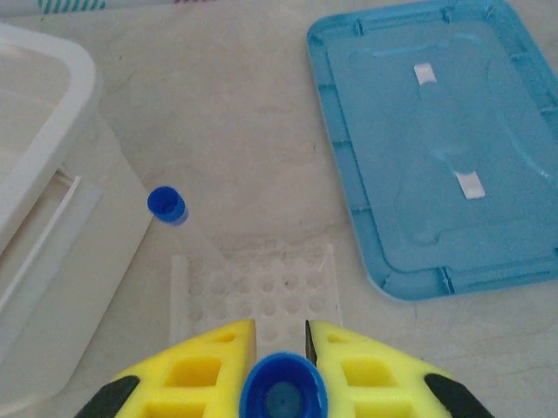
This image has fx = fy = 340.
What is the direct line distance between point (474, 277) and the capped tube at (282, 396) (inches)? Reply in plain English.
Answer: About 11.2 inches.
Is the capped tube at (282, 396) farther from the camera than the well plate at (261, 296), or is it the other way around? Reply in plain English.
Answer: That's the well plate.
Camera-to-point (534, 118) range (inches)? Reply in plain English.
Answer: 13.7 inches or so.
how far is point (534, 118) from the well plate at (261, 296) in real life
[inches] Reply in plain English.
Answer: Around 13.0 inches, point to point.
